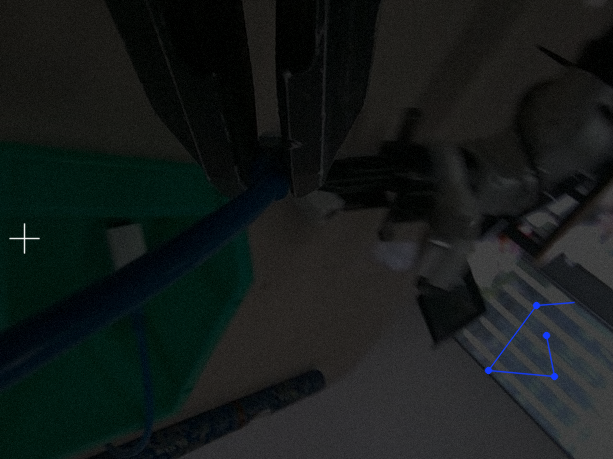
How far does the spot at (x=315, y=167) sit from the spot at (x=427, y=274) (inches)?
7.5 inches

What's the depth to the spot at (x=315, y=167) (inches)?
3.0 inches

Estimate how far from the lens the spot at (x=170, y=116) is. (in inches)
2.6 inches

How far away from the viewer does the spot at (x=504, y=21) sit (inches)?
12.0 inches

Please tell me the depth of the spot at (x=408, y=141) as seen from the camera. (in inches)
10.9 inches

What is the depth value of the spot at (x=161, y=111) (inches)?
2.6 inches

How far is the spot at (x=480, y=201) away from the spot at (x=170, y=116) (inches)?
10.0 inches

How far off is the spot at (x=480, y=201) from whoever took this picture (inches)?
10.7 inches

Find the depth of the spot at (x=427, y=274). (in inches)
9.7 inches

